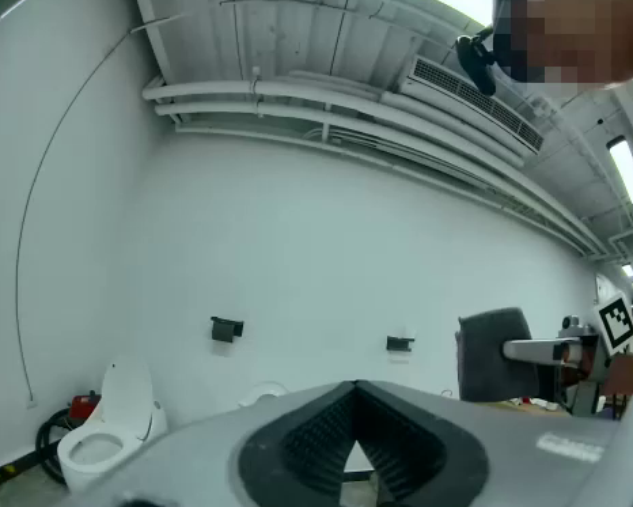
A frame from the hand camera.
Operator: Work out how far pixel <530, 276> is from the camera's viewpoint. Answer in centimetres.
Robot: 150.4 centimetres
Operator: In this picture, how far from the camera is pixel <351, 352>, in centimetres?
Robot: 122.9 centimetres
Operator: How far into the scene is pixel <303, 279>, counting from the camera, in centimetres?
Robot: 136.3 centimetres
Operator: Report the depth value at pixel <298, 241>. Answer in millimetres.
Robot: 1443 millimetres
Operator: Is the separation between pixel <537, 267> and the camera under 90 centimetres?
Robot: no
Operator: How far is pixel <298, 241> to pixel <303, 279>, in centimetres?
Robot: 27.1 centimetres
